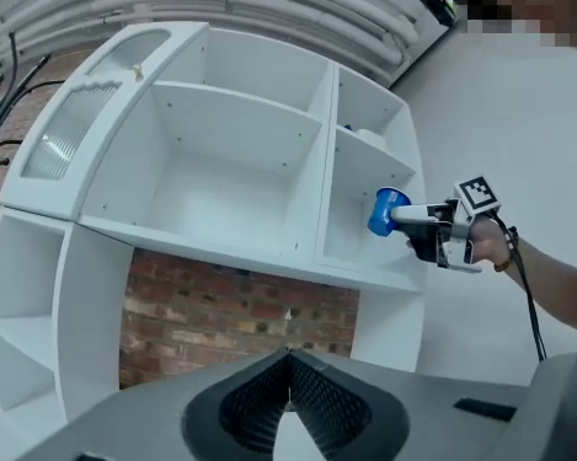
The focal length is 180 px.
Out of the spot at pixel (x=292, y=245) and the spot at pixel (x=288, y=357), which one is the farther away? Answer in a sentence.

Depth comparison of the spot at pixel (x=292, y=245) and the spot at pixel (x=288, y=357): the farther is the spot at pixel (x=292, y=245).

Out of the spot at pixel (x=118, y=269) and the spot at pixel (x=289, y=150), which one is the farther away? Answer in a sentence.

Depth comparison of the spot at pixel (x=118, y=269) and the spot at pixel (x=289, y=150): the farther is the spot at pixel (x=289, y=150).

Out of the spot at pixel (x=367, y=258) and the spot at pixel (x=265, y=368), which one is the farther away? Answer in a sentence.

Depth comparison of the spot at pixel (x=367, y=258) and the spot at pixel (x=265, y=368): the farther is the spot at pixel (x=367, y=258).

